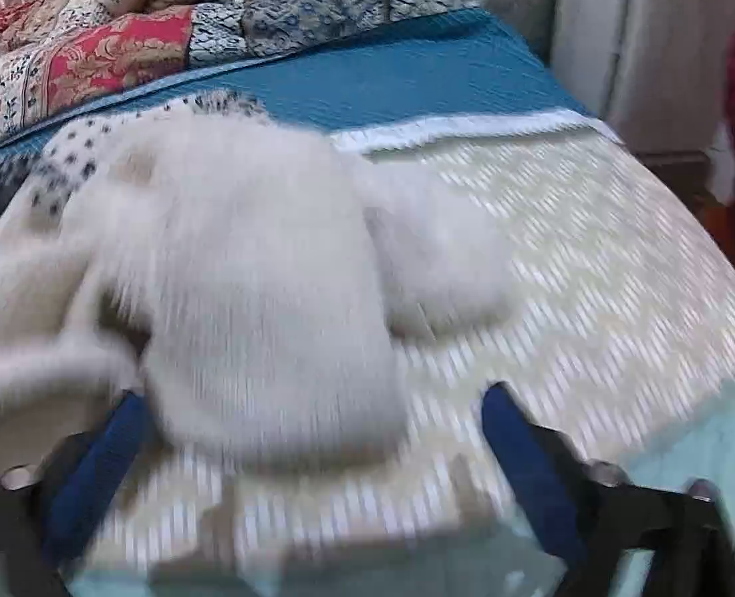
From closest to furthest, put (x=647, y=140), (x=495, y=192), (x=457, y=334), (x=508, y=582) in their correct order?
(x=508, y=582), (x=457, y=334), (x=495, y=192), (x=647, y=140)

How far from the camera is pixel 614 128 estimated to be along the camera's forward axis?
1.698ft

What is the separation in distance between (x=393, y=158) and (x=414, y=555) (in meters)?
0.264

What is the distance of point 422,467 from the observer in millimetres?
162

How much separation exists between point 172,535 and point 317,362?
0.342 feet

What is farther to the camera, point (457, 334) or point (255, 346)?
point (457, 334)

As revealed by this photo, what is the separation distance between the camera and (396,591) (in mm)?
131

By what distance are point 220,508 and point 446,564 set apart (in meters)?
0.097

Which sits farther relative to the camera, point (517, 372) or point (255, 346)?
point (517, 372)

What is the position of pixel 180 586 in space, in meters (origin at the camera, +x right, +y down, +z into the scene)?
(-0.072, 0.122, 0.127)

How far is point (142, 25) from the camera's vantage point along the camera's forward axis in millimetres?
431

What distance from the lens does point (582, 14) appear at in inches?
18.82

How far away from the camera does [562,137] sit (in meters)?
0.316

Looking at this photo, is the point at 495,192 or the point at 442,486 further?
the point at 495,192

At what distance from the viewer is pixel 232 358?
136 mm

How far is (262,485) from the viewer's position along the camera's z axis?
15.9cm

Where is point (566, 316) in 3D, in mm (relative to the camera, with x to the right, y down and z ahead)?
(106, 11, 200)

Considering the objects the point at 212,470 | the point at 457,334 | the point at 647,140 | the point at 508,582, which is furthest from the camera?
the point at 647,140

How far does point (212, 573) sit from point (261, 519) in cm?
3.3

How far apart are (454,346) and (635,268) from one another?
0.135 meters

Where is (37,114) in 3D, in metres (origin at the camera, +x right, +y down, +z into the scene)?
(-0.485, -0.274, 0.418)

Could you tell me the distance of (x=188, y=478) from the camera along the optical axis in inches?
6.26

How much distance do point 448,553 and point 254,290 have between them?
0.127 metres
